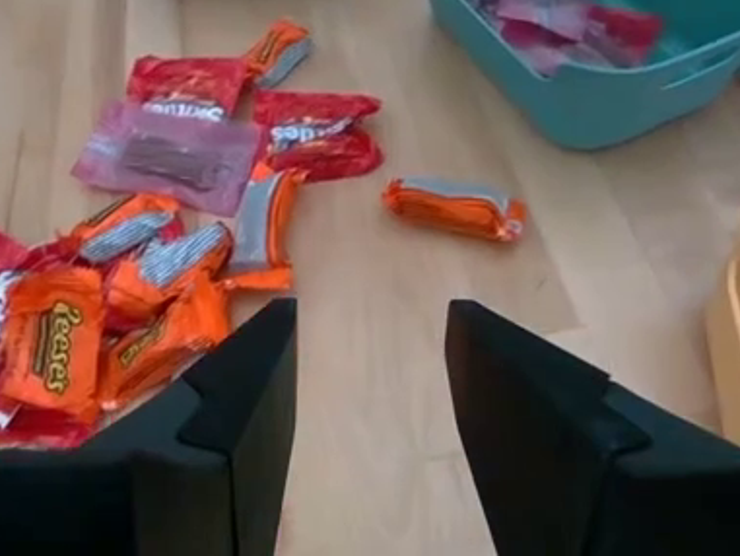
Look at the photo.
A list of the two items meant to run from right to left was accidentally written left to right. Which item heads that mistaken list, the orange candy packet at pixel (465, 208) or the pink packet at pixel (154, 154)? -> the pink packet
From the camera's view, to which side is the gripper displaced from the orange candy packet at pixel (465, 208), right or left? -> left
